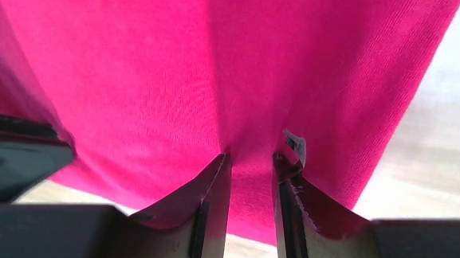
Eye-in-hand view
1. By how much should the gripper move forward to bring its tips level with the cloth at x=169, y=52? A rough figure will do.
Still 0.02m.
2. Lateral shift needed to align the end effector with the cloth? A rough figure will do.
0.03m to the left, more or less.
